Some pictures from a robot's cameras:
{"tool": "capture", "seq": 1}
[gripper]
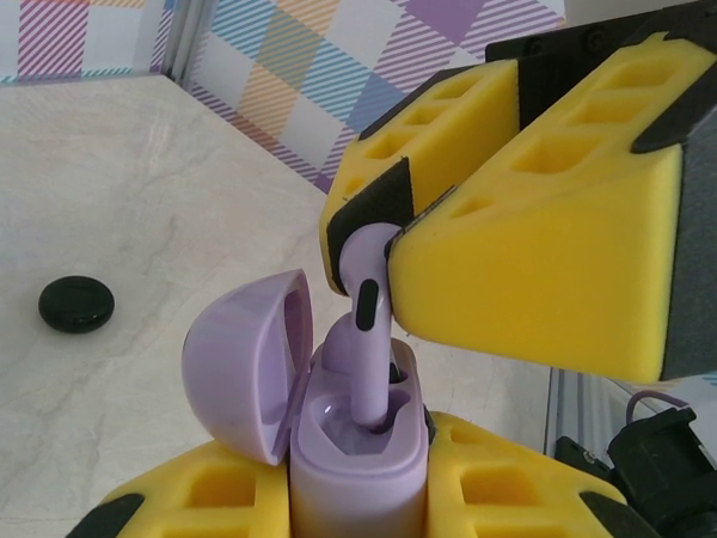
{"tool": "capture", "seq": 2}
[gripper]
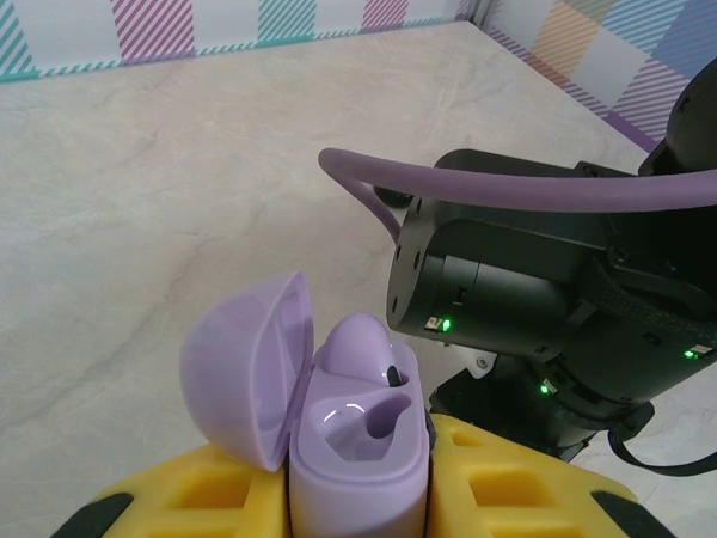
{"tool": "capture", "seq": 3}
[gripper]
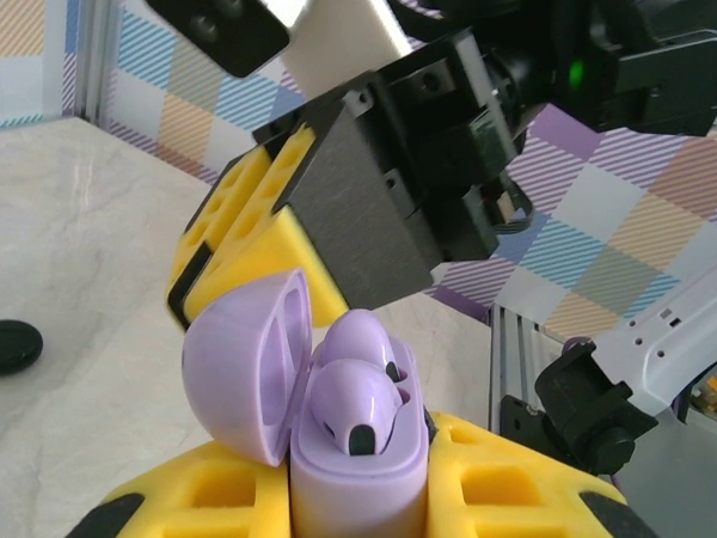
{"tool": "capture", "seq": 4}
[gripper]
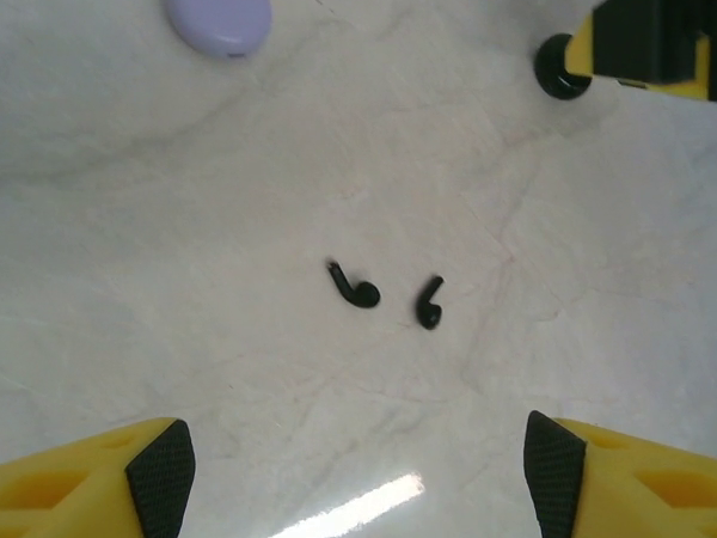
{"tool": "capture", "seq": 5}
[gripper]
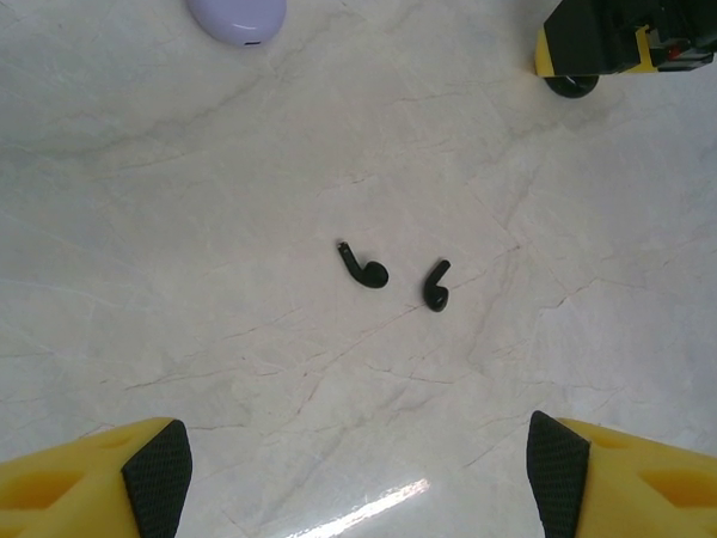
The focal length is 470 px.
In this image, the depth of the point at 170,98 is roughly 22.5 cm.
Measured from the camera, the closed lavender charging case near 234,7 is 22.8 cm away.
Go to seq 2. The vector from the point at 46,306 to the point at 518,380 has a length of 31.2 cm.
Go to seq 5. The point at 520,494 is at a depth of 29.4 cm.
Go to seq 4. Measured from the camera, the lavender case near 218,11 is 21.8 cm away.
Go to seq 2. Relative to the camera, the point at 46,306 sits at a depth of 32.4 cm.
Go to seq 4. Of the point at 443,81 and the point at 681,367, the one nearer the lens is the point at 443,81.
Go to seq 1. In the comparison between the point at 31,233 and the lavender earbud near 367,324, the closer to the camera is the lavender earbud near 367,324.
